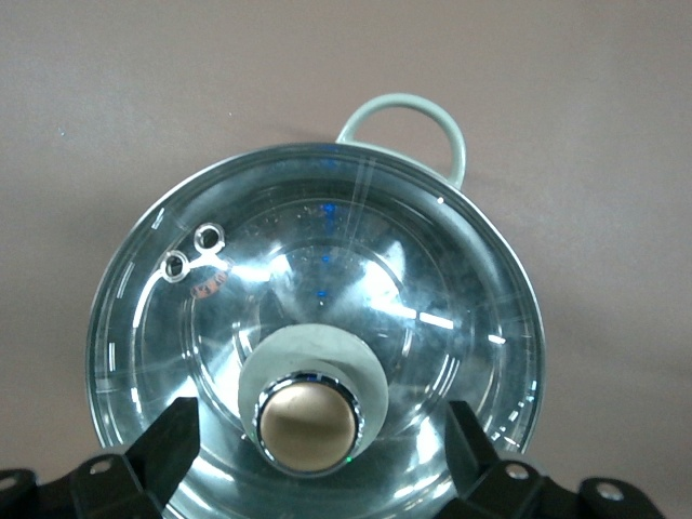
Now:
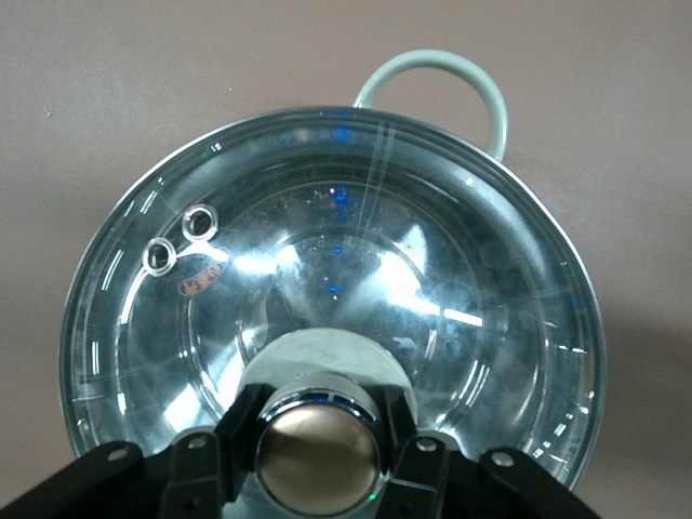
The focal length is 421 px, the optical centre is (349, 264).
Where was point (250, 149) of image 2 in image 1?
[251, 175]
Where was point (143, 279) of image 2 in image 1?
[159, 285]
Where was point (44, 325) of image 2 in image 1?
[54, 327]
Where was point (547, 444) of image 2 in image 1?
[503, 429]
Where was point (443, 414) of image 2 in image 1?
[419, 404]
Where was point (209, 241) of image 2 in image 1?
[217, 253]
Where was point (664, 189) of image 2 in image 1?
[612, 206]
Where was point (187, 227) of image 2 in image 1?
[198, 242]
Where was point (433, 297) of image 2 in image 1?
[409, 301]
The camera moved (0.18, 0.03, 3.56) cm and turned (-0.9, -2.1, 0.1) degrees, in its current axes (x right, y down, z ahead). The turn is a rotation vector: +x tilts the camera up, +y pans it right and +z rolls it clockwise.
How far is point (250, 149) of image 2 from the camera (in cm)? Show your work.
In image 1: (251, 175)
Lens distortion: small
Without the rotation = (251, 175) rotated by (0.9, 2.1, -0.1) degrees = (267, 169)
Disparity in y = 169 - 149 = 20 px
Pixels from centre = 169 - 264 = -95 px
Depth = (focal length · move down - pixels from centre · move ahead) / disparity = (421 · 0.03 - (-95) · 3.56) / 20 = (12.63 - (-338.2)) / 20 = 350.83 / 20 = 17.5 cm
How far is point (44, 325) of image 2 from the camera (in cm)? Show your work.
In image 1: (54, 327)
Lens distortion: small
Without the rotation = (54, 327) rotated by (0.9, 2.1, -0.1) degrees = (77, 319)
Disparity in x = 77 - 44 = 33 px
Pixels from centre = 77 - 349 = -272 px
Depth = (focal length · move right - pixels from centre · move ahead) / disparity = (421 · 0.18 - (-272) · 3.56) / 33 = (75.78 - (-968.32)) / 33 = 1044.1 / 33 = 31.6 cm
